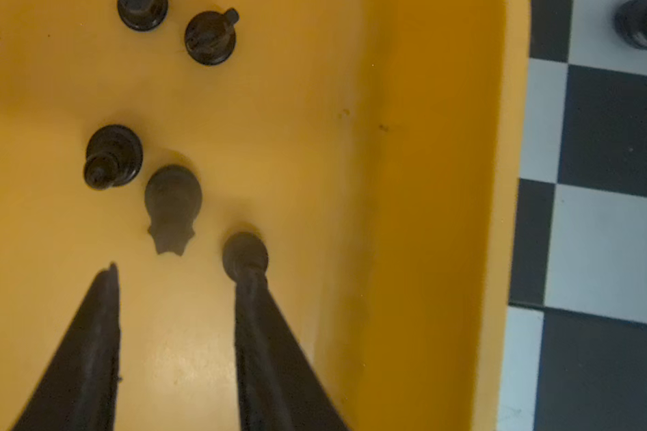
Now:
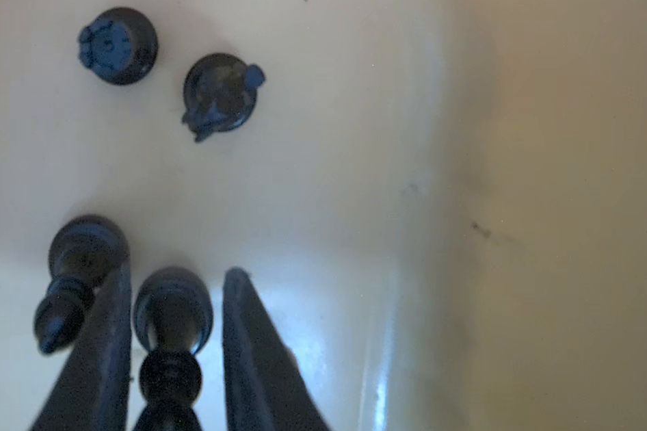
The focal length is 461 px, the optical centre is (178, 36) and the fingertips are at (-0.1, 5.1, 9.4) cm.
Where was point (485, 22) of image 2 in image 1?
out of view
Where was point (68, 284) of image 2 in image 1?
[109, 152]
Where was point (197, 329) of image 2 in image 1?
[190, 198]
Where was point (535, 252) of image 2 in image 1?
[410, 131]
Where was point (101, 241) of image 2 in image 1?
[126, 137]
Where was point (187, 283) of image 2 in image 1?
[181, 172]
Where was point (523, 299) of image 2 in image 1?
[404, 165]
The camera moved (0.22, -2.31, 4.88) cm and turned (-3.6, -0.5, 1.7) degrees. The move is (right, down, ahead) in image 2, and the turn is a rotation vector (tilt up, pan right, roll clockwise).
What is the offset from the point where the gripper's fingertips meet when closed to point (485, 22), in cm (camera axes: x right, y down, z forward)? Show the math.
Same point in image 1: out of view, so can't triangulate
Estimated depth ≈ 10.1 cm
Right of the camera = (x − centre x) × depth / focal length = (485 − 178) × 10.1 / 461 = 6.7 cm
Down from the camera = (y − centre y) × depth / focal length = (22 − 36) × 10.1 / 461 = -0.3 cm
From the fingertips = (right, down, depth) − fingertips = (6.7, -0.3, 10.1) − (-0.1, 5.1, 9.4) = (6.8, -5.4, 0.7) cm
If I closed now, would that point be between the fingertips? no
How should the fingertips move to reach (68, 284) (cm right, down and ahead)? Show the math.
Same point in image 1: (109, 152)
Lens distortion: small
With the camera's turn undone = (109, 152) rotated by (3.6, 0.5, -1.7) degrees = (117, 123)
Disparity in y = 123 − 284 = -161 px
Pixels from centre = 123 − 36 = 87 px
Depth = (focal length × move down − pixels from centre × move ahead) / disparity = (461 × (-2.31) − 87 × 4.88) / (-161) = (-1064.91 − 424.56) / (-161) = -1489.47 / (-161) = 9.3 cm
Right of the camera ≈ -2.2 cm
Down from the camera ≈ 4.7 cm
From the fingertips = (right, down, depth) − fingertips = (-2.2, 4.7, 9.3) − (-0.1, 5.1, 9.4) = (-2.1, -0.4, -0.1) cm
If I closed now, would that point be between the fingertips? maybe
